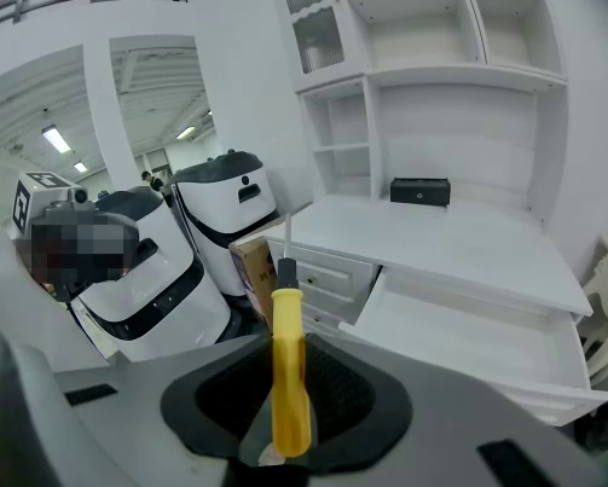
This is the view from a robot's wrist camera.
- Estimate how far from the lens the screwdriver located at x=290, y=349 is.
- 3.8 inches
- Would you say the point at x=282, y=340 or the table located at x=446, y=241 is farther from the camera?
- the table located at x=446, y=241
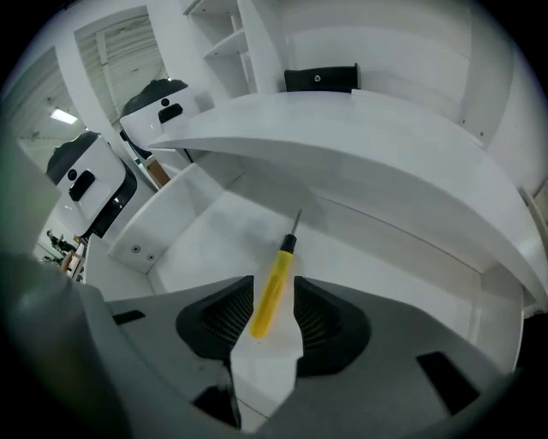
- Estimate how far from the lens the screwdriver located at x=274, y=287 is.
- 5.0 inches
- Would you say the point at x=352, y=236 or the point at x=288, y=203 is farther from the camera?
- the point at x=288, y=203
